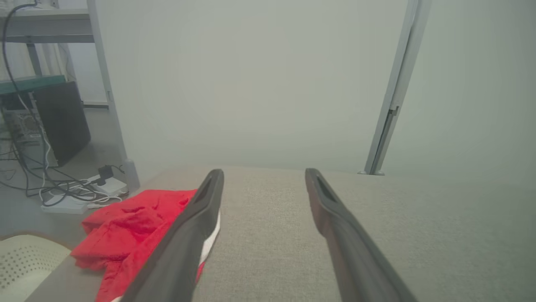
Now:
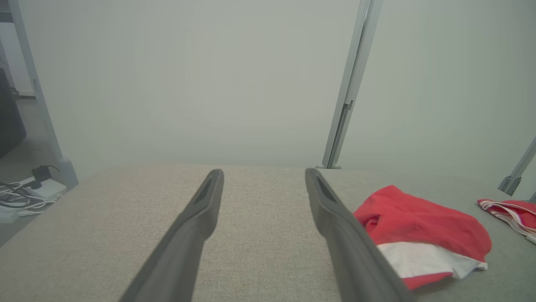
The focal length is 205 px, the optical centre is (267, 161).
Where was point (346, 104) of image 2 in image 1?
[391, 109]
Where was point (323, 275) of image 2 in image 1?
hidden
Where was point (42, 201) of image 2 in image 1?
[106, 196]
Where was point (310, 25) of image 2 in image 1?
[356, 33]
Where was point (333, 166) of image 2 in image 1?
[376, 172]
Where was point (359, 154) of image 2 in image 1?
[405, 160]
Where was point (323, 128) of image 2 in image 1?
[366, 134]
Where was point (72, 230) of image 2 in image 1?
hidden
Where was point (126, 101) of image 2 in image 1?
[183, 109]
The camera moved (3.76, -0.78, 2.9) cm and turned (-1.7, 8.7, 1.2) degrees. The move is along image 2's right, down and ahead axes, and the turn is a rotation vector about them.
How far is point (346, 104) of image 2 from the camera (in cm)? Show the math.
In image 1: (391, 109)
Lens distortion: small
With the camera's turn undone = (391, 109) rotated by (1.7, -8.7, -1.2) degrees = (351, 104)
Disparity in x = 351 - 346 = 5 px, too small to triangulate
Estimated depth ~ 75.2 cm
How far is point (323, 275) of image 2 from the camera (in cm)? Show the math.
In image 1: hidden, so can't triangulate
Estimated depth ~ 25.1 cm
